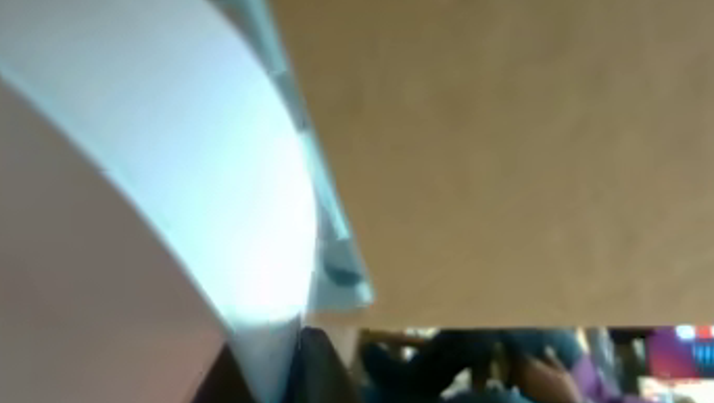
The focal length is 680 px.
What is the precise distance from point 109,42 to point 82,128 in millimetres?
15

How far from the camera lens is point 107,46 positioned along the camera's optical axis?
0.258ft

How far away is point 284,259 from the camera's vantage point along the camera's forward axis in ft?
0.31

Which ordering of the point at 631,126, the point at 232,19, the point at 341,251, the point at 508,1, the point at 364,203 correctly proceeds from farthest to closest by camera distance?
the point at 364,203 → the point at 631,126 → the point at 508,1 → the point at 341,251 → the point at 232,19

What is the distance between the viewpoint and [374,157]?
0.52 meters

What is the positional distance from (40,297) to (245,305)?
0.280 ft

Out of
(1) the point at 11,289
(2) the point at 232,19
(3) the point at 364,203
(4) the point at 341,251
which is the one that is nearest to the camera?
(1) the point at 11,289

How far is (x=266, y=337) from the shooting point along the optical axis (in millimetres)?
85

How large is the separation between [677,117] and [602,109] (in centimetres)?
4.3

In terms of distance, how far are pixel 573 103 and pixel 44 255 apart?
15.04 inches

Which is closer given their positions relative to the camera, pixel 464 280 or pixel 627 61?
pixel 627 61

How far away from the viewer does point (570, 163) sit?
19.17 inches

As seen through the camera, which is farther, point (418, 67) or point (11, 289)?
point (418, 67)

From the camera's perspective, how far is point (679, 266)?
529mm

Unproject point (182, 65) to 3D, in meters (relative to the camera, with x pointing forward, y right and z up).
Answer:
(0.088, -0.023, 0.018)

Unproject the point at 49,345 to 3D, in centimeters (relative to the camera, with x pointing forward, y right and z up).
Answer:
(14.6, -6.8, -3.2)

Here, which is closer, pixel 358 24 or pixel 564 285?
pixel 358 24

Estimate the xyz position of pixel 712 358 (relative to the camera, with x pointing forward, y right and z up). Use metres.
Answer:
(3.089, 1.457, -0.639)

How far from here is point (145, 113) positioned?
3.08 inches

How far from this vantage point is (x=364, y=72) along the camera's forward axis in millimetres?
472

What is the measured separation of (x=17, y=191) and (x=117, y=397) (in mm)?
49

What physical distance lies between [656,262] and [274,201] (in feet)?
1.62

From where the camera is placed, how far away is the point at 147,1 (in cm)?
8.9
